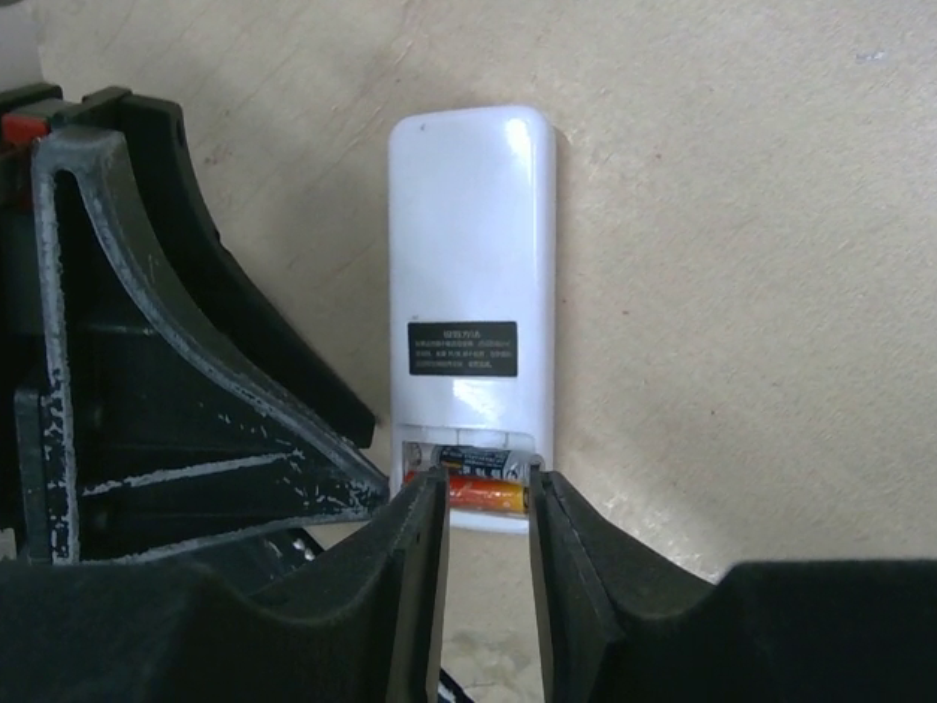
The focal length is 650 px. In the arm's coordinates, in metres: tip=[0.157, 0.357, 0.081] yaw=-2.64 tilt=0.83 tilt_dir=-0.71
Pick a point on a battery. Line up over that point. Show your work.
Battery: at (501, 464)
Going straight down, the gripper lands at: (556, 428)
Error right in the picture ≈ -0.017 m
Error up in the picture ≈ -0.011 m
Picture right, in the arm's axes = (cos(yaw), sin(yaw)) = (cos(-2.64), sin(-2.64)) = (-0.877, -0.481)
Picture up, in the arm's axes = (-sin(yaw), cos(yaw)) = (0.481, -0.877)
Move = error right × picture right + error up × picture up = -0.017 × (-0.877, -0.481) + (-0.011) × (0.481, -0.877) = (0.010, 0.018) m
New position = tip + move = (0.157, 0.357) + (0.010, 0.018) = (0.167, 0.375) m
Distance to move = √(0.010² + 0.018²) = 0.021 m
Lined up before the move (within 0.02 m)? 0.021 ≥ 0.02, so no
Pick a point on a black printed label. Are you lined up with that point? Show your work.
Black printed label: at (456, 347)
Going straight down, the gripper lands at: (556, 428)
Error right in the picture ≈ -0.030 m
Error up in the picture ≈ 0.026 m
Picture right, in the arm's axes = (cos(yaw), sin(yaw)) = (cos(-2.64), sin(-2.64)) = (-0.877, -0.481)
Picture up, in the arm's axes = (-sin(yaw), cos(yaw)) = (0.481, -0.877)
Move = error right × picture right + error up × picture up = -0.030 × (-0.877, -0.481) + 0.026 × (0.481, -0.877) = (0.039, -0.008) m
New position = tip + move = (0.157, 0.357) + (0.039, -0.008) = (0.196, 0.349) m
Distance to move = √(0.039² + (-0.008)²) = 0.040 m
Lined up (within 0.02 m)? 0.040 ≥ 0.02, so no
